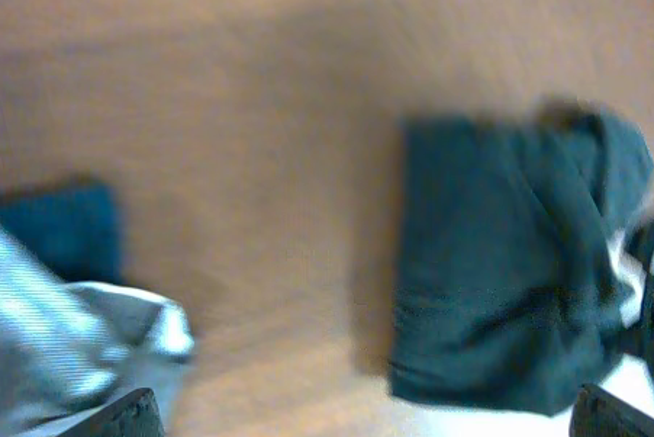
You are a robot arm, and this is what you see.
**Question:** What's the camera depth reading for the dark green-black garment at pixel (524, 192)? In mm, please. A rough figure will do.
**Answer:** 414 mm

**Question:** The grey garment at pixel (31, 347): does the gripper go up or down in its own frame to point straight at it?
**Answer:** down

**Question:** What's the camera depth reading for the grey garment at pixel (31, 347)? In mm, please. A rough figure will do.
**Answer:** 279 mm

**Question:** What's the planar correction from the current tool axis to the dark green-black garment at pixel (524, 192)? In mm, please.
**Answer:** right: 135 mm / down: 69 mm

